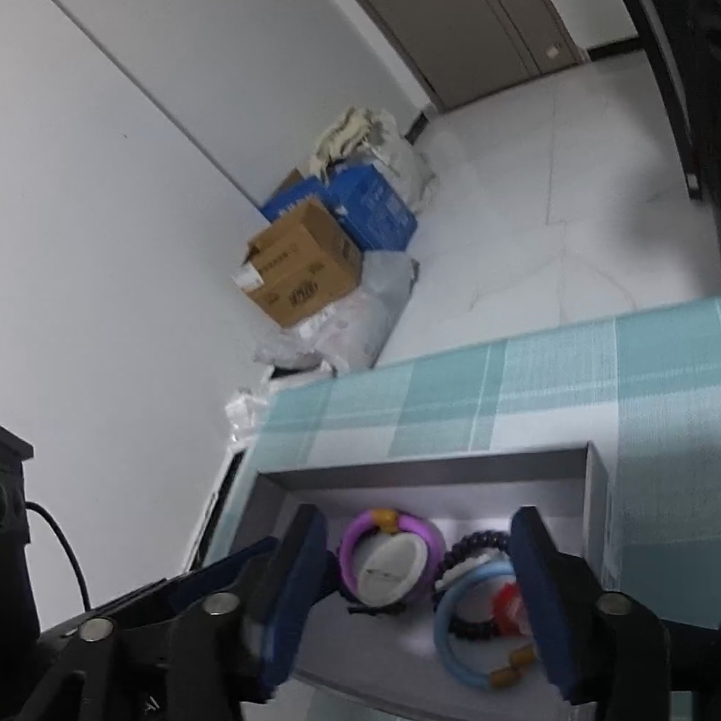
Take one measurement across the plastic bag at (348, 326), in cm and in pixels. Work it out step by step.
Actual span ≈ 41.1 cm
Opposite edges: (298, 369), (416, 270)
Span in pixels = sqrt((416 - 298)^2 + (369 - 270)^2) = 154 px
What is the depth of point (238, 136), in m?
1.13
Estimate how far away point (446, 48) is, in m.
1.75
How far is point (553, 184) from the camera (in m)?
1.13
